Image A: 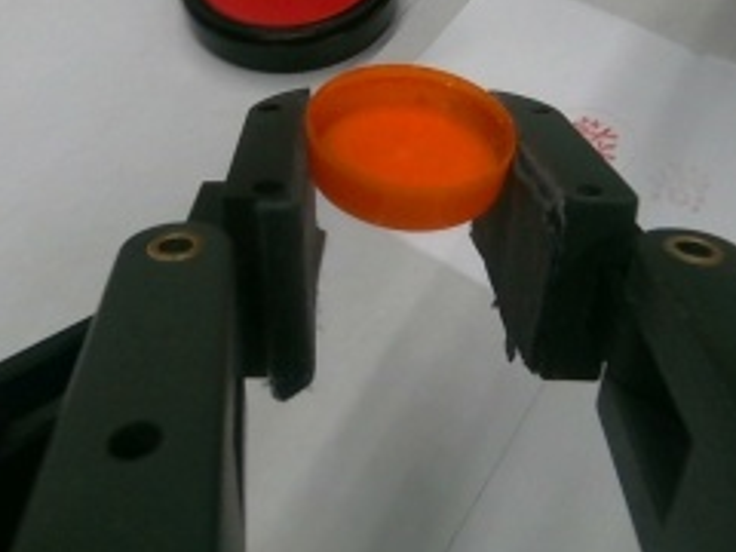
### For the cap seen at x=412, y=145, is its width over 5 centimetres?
no

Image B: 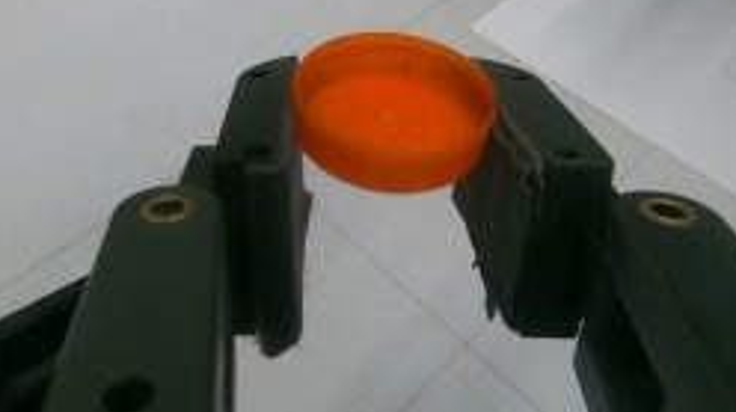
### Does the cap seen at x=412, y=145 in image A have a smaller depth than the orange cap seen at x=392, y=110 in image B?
yes

